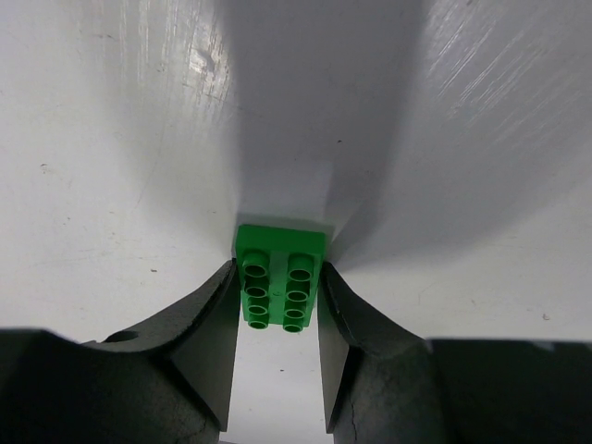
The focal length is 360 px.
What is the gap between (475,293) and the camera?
0.494ft

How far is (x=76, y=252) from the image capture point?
16.0 cm

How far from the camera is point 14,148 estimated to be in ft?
0.369

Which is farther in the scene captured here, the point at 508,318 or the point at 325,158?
the point at 508,318

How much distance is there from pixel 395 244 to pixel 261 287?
53 mm

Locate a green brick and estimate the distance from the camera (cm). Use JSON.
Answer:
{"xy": [280, 245], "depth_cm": 12.8}

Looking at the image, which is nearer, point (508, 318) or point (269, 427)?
point (508, 318)

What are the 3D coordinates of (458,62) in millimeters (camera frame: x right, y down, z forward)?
(35, -35, 77)

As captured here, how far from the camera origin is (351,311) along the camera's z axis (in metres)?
0.092

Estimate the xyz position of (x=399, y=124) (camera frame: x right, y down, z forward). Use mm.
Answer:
(26, -25, 91)

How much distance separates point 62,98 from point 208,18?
0.161 ft

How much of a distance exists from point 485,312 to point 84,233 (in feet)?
0.577

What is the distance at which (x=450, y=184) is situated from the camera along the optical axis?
10.4 cm

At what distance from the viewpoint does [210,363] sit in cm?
9.2

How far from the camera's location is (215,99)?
0.091 meters

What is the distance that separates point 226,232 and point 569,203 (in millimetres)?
111

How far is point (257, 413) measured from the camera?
0.398 meters

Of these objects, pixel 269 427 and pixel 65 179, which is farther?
pixel 269 427
